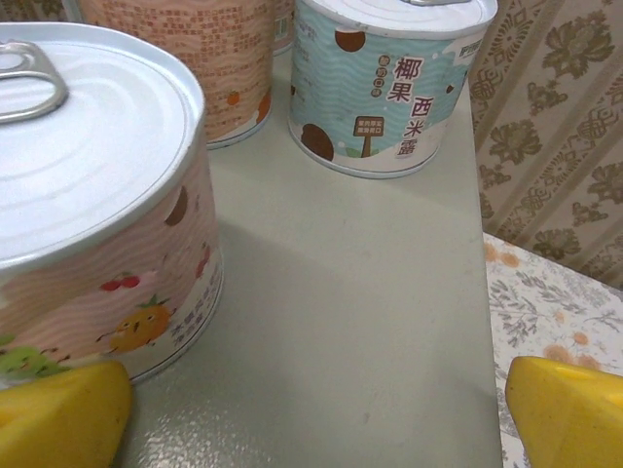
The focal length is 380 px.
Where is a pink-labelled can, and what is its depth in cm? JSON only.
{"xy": [111, 260], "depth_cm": 6.7}
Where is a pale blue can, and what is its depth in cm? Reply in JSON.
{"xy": [382, 65], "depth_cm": 12.6}
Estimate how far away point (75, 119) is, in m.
0.073
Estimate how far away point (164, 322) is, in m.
0.092
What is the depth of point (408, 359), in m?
0.115
